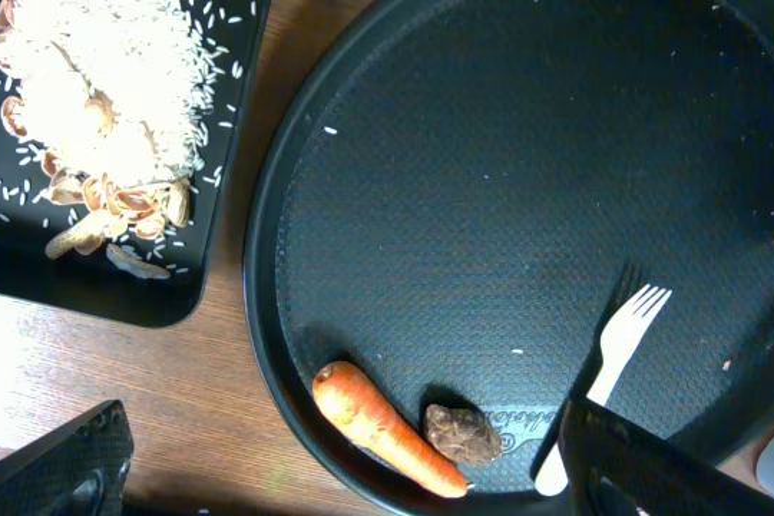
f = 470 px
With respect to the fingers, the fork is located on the right.
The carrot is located 0.168 metres from the end effector's fingertips.
